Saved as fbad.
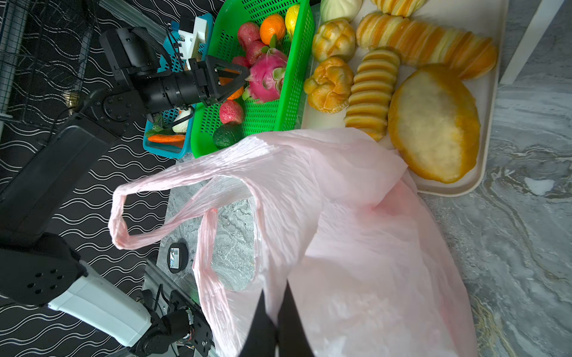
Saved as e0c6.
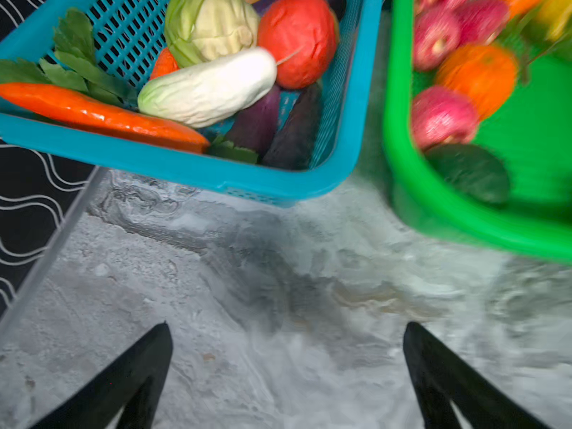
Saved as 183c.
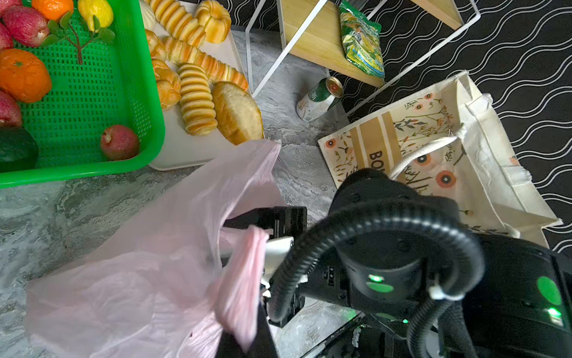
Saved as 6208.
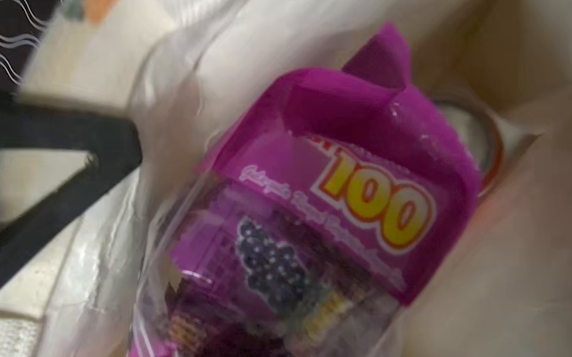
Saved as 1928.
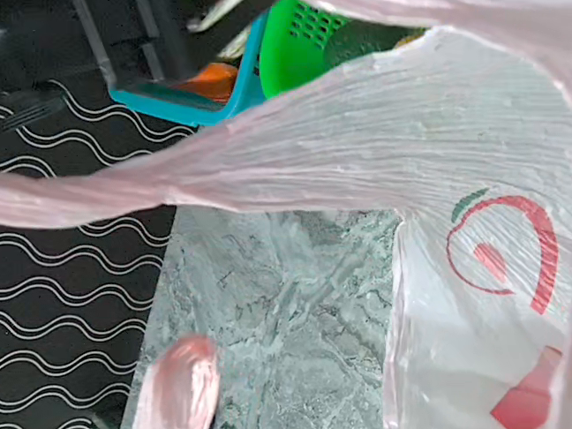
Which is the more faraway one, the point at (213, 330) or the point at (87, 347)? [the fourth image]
The point at (87, 347)
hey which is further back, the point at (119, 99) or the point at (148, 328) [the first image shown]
The point at (148, 328)
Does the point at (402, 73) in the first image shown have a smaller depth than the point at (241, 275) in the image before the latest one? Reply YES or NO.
NO
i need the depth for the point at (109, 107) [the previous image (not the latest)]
95 millimeters
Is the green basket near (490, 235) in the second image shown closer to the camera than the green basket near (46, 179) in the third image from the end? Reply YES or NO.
YES
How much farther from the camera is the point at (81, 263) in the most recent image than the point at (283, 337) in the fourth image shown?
711 millimeters
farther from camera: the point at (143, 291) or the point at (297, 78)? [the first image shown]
The point at (143, 291)
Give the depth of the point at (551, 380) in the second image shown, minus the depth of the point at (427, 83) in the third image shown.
-526 millimeters
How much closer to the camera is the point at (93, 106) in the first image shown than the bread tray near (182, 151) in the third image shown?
181 millimeters
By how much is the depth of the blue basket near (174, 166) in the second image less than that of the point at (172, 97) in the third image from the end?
328 millimeters
